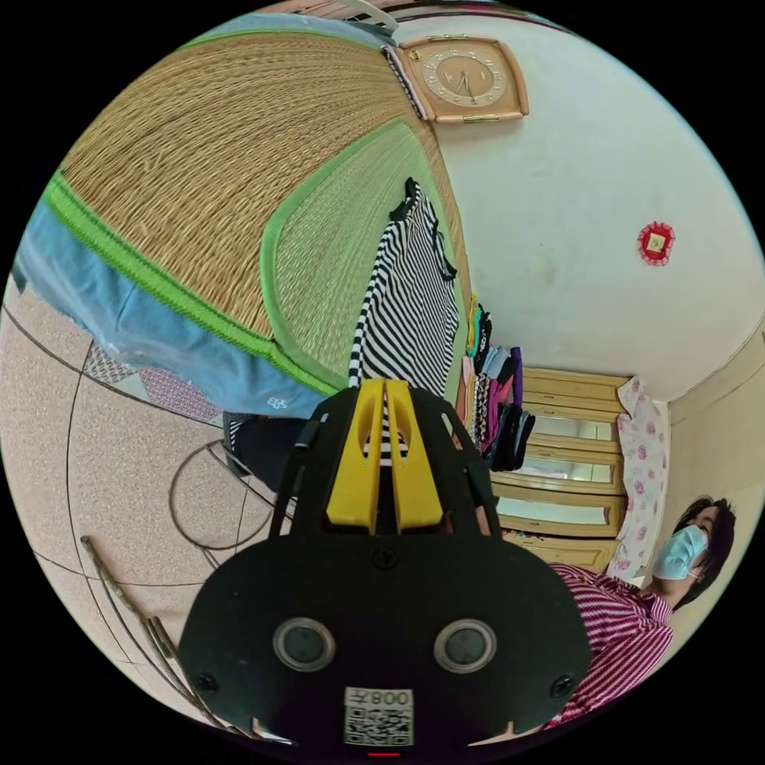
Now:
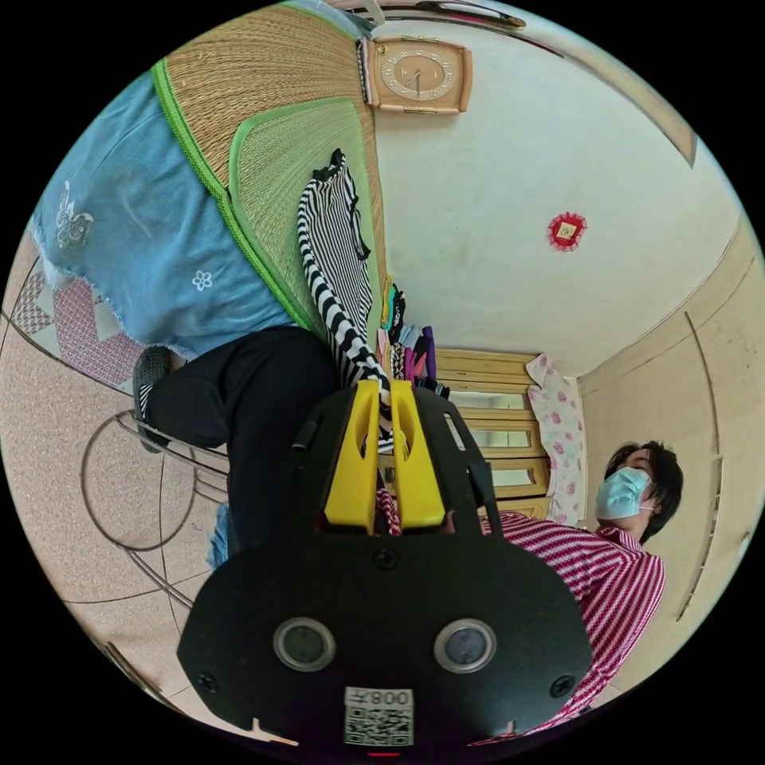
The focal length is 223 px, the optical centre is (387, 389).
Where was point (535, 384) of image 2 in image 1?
[626, 412]
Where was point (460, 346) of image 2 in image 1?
[550, 366]
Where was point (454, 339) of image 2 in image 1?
[544, 358]
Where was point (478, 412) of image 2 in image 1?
[563, 441]
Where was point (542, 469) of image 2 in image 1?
[618, 509]
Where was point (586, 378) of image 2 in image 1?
[677, 404]
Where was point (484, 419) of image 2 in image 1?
[568, 449]
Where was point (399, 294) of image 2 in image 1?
[485, 315]
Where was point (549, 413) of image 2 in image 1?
[636, 447]
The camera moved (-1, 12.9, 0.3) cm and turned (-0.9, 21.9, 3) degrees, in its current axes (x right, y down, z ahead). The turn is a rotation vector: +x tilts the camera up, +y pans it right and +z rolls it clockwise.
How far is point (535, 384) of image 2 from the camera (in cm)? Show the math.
Match in image 1: (626, 412)
Lens distortion: too large to triangulate
Depth ≈ 193.1 cm
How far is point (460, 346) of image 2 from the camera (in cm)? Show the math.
Match in image 1: (550, 366)
Lens distortion: too large to triangulate
Depth ≈ 215.5 cm
